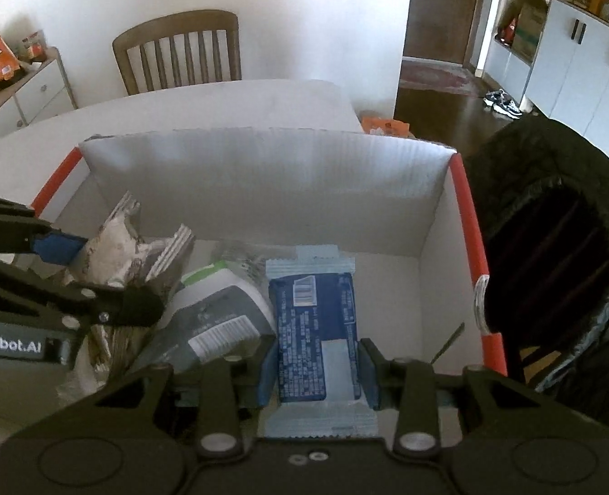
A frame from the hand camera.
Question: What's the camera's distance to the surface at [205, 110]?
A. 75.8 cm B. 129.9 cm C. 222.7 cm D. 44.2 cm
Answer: D

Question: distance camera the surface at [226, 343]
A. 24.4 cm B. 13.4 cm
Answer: B

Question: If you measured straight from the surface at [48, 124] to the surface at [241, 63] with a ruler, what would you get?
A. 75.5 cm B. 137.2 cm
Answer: A

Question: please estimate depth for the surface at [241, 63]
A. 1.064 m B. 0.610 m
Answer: A

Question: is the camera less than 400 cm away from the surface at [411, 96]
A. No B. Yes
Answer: B

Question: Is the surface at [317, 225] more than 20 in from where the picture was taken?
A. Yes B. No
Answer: B

